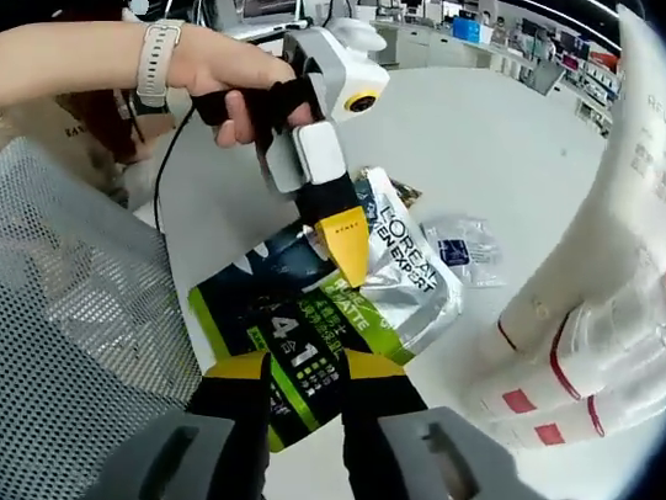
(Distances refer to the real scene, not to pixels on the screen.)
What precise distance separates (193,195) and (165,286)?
10.5 centimetres

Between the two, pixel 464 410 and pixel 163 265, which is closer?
pixel 464 410

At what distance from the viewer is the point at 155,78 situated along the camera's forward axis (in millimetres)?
110

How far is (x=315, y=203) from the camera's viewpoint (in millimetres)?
134

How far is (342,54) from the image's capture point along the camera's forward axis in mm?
133

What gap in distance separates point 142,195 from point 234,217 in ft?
1.529

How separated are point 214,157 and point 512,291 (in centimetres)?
33.0

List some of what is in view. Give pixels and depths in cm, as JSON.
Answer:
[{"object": "silver sachet", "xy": [409, 269], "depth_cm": 16.1}, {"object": "green sachet", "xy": [286, 342], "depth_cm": 13.4}]

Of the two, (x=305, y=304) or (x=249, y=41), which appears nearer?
(x=305, y=304)

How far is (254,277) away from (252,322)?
2.6 cm

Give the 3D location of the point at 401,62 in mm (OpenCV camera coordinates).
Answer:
(853, -2121, 2330)

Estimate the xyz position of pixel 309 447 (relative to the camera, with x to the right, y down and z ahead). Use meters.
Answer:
(-0.009, 0.103, 0.106)

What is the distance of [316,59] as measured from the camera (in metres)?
0.126

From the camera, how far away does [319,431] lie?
112 mm

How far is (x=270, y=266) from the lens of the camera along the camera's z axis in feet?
0.489

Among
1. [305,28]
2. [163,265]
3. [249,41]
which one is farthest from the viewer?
[249,41]

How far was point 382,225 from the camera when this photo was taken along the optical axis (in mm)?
165

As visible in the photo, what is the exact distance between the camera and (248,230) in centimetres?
19.9
